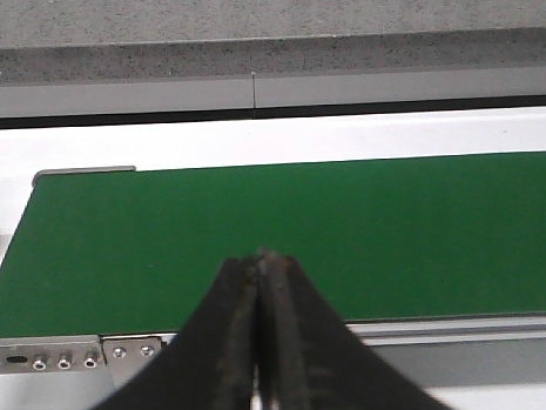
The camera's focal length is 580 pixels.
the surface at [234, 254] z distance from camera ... 15.0 in
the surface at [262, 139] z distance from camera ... 23.3 in
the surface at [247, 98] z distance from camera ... 23.9 in
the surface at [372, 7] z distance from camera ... 23.6 in
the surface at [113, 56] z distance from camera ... 21.9 in
